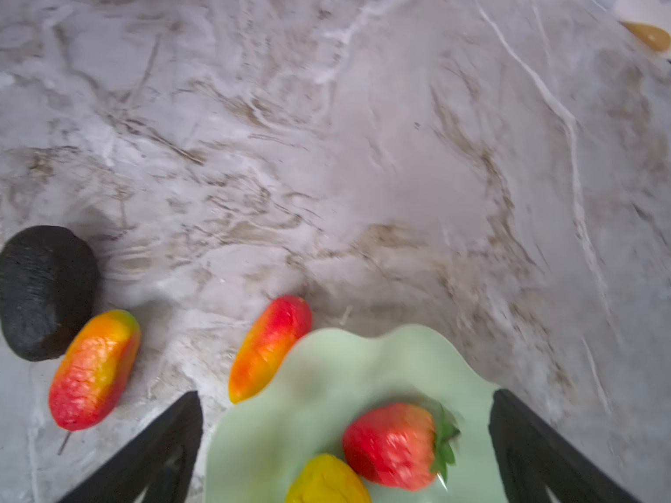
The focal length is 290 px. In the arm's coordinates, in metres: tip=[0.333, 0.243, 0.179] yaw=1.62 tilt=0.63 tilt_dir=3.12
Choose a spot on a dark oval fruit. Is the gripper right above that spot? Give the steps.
Dark oval fruit: pixel (46, 263)
Where the gripper would land: (336, 344)
Offset right in the picture ≈ -0.203 m
Offset up in the picture ≈ 0.052 m
Picture right, in the arm's axes = (cos(yaw), sin(yaw)) = (cos(1.62), sin(1.62)) = (-0.049, 0.999)
Picture up, in the arm's axes = (-sin(yaw), cos(yaw)) = (-0.999, -0.049)
Move = offset right × picture right + offset up × picture up = -0.203 × (-0.049, 0.999) + 0.052 × (-0.999, -0.049) = (-0.042, -0.205) m
Target = tip + move = (0.333, 0.243) + (-0.042, -0.205) = (0.291, 0.038) m
Distance to move = √((-0.042)² + (-0.205)²) = 0.209 m
Lined up (within 0.02 m)? 0.209 ≥ 0.02, so no
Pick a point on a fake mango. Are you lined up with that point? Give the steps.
Fake mango: pixel (93, 372)
Where the gripper would land: (336, 344)
Offset right in the picture ≈ -0.167 m
Offset up in the picture ≈ -0.018 m
Picture right, in the arm's axes = (cos(yaw), sin(yaw)) = (cos(1.62), sin(1.62)) = (-0.049, 0.999)
Picture up, in the arm's axes = (-sin(yaw), cos(yaw)) = (-0.999, -0.049)
Move = offset right × picture right + offset up × picture up = -0.167 × (-0.049, 0.999) + (-0.018) × (-0.999, -0.049) = (0.026, -0.166) m
Target = tip + move = (0.333, 0.243) + (0.026, -0.166) = (0.359, 0.077) m
Distance to move = √(0.026² + (-0.166)²) = 0.168 m
Lined up (within 0.02 m)? 0.168 ≥ 0.02, so no
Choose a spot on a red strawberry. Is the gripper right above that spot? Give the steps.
Red strawberry: pixel (396, 447)
Where the gripper would land: (336, 344)
Offset right in the picture ≈ 0.042 m
Offset up in the picture ≈ -0.067 m
Picture right, in the arm's axes = (cos(yaw), sin(yaw)) = (cos(1.62), sin(1.62)) = (-0.049, 0.999)
Picture up, in the arm's axes = (-sin(yaw), cos(yaw)) = (-0.999, -0.049)
Move = offset right × picture right + offset up × picture up = 0.042 × (-0.049, 0.999) + (-0.067) × (-0.999, -0.049) = (0.065, 0.045) m
Target = tip + move = (0.333, 0.243) + (0.065, 0.045) = (0.398, 0.288) m
Distance to move = √(0.065² + 0.045²) = 0.079 m
Lined up (within 0.02 m)? 0.079 ≥ 0.02, so no
